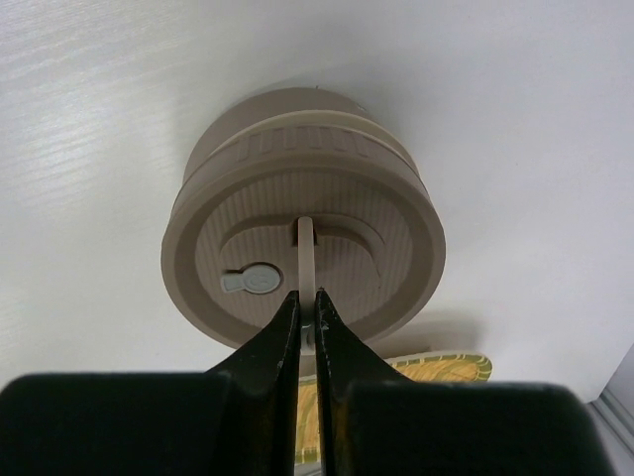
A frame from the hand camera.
The photo places the surface at x=463, y=19 at a depth of 177 millimetres.
The surface at x=491, y=164 and the surface at x=443, y=98 sit about 61 millimetres from each other.
The surface at x=554, y=264 has a depth from the camera of 322 millimetres.
The surface at x=460, y=64 has a depth from the camera of 190 millimetres.
The range from the camera to the surface at x=491, y=164 is 236 millimetres.
Comparing the surface at x=248, y=105 and the surface at x=465, y=438, the more distant object is the surface at x=248, y=105.
The range from the camera to the surface at x=443, y=98 is 200 millimetres.
